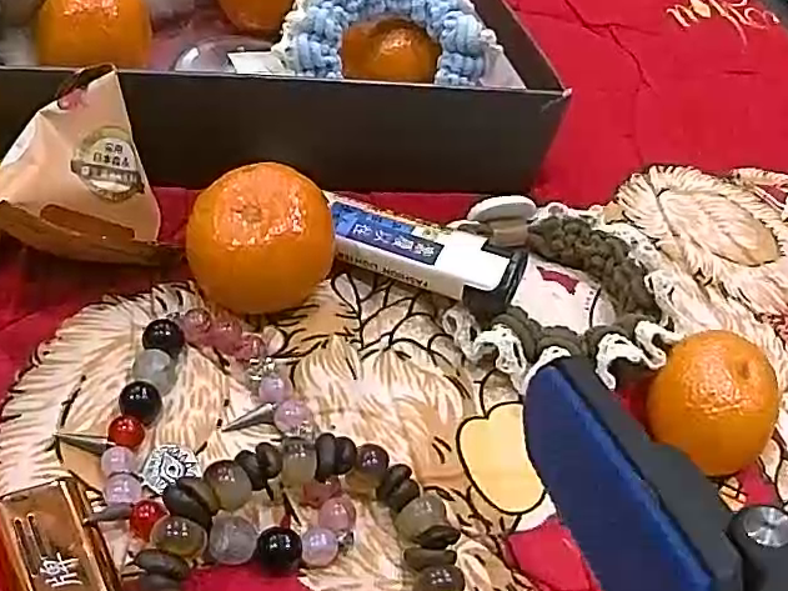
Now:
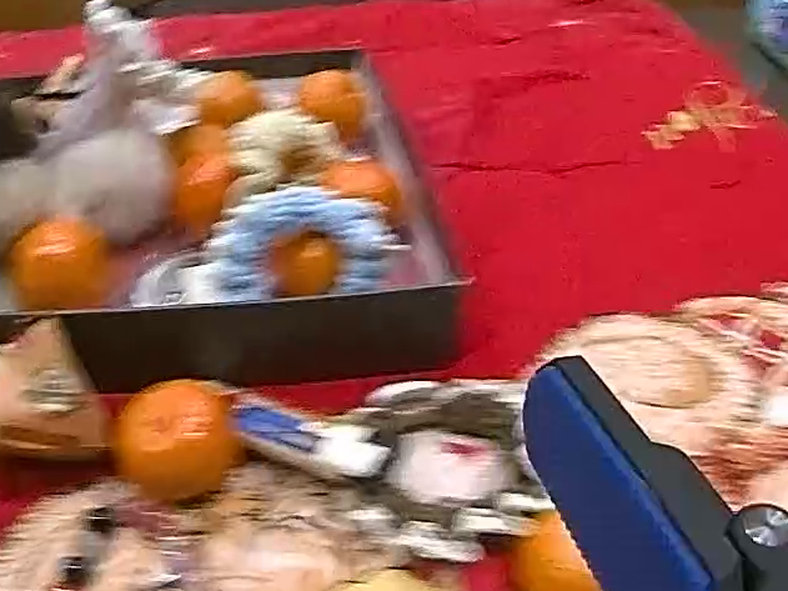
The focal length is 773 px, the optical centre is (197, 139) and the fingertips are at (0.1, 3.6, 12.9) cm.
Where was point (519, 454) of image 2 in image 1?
[633, 287]
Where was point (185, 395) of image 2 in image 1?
[278, 180]
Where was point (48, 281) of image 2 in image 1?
[88, 40]
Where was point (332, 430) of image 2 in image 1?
[446, 236]
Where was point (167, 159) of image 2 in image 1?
out of view
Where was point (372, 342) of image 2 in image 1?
[459, 152]
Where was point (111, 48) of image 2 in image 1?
out of view
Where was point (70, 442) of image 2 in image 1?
[123, 235]
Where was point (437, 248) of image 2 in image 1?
[514, 64]
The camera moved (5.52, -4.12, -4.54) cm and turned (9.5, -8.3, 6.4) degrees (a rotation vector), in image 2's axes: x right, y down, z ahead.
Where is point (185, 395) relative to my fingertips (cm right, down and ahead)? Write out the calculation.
Same point in image 1: (278, 180)
Lens distortion: small
Corrected for the turn = (278, 180) rotated by (-9.5, 8.3, -6.4) degrees = (409, 297)
Shift in x = 409 - 185 = 224 px
Pixels from centre = 409 - 197 = 212 px
Depth = (focal length * move right - pixels from centre * move ahead) / shift = (773 * 5.52 - 212 * (-4.54)) / 224 = (4266.96 - (-962.48)) / 224 = 5229.44 / 224 = 23.3 cm
Right of the camera: about -0.4 cm
Down from the camera: about 8.0 cm
From the fingertips = (right, down, depth) - fingertips = (-0.4, 8.0, 23.3) - (0.1, 3.6, 12.9) = (-0.5, 4.4, 10.4) cm
If I closed now, would that point be between the fingertips? no
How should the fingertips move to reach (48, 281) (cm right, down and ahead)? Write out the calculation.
Same point in image 1: (88, 40)
Lens distortion: small
Corrected for the turn = (88, 40) rotated by (-9.5, 8.3, -6.4) degrees = (198, 175)
Shift in x = 198 - 48 = 150 px
Pixels from centre = 198 - 197 = 1 px
Depth = (focal length * move right - pixels from centre * move ahead) / shift = (773 * 5.52 - 1 * (-4.54)) / 150 = (4266.96 - (-4.54)) / 150 = 4271.5 / 150 = 28.5 cm
Right of the camera: about -5.7 cm
Down from the camera: about 5.4 cm
From the fingertips = (right, down, depth) - fingertips = (-5.7, 5.4, 28.5) - (0.1, 3.6, 12.9) = (-5.8, 1.8, 15.6) cm
If I closed now, would that point be between the fingertips? no
